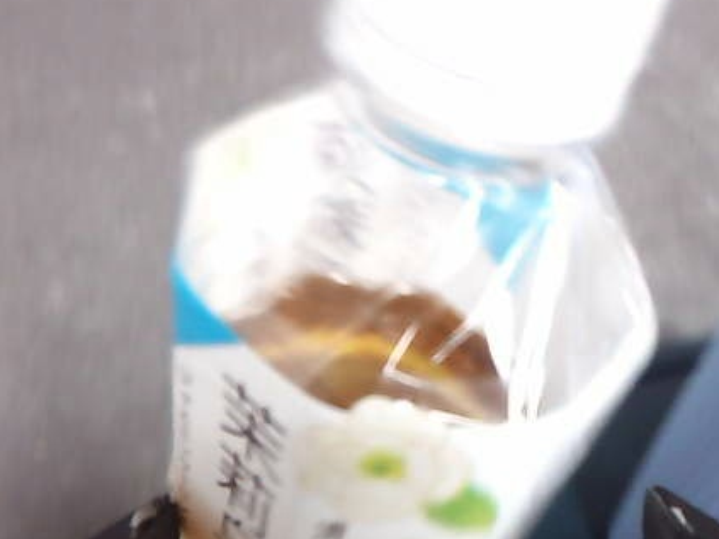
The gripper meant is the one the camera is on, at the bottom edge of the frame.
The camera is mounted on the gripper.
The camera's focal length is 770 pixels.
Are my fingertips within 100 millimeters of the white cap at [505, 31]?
yes
